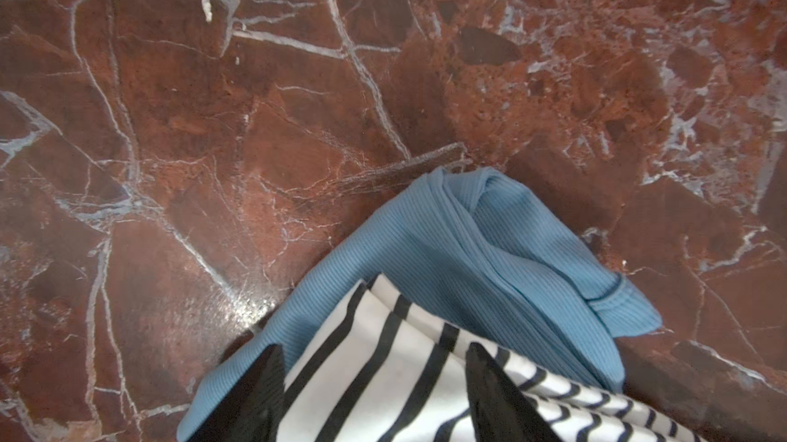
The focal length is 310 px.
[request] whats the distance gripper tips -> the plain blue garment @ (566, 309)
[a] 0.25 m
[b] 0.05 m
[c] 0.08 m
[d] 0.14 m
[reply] [c] 0.08 m
